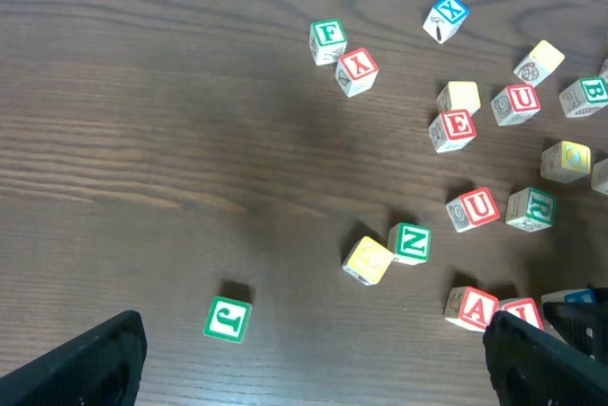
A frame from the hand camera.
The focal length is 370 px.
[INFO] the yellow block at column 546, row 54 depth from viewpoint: 38 centimeters
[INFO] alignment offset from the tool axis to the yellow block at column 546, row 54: 25 centimeters to the right / 5 centimeters up
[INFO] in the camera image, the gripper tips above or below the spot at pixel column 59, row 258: below
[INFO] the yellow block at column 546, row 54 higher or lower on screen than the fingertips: higher
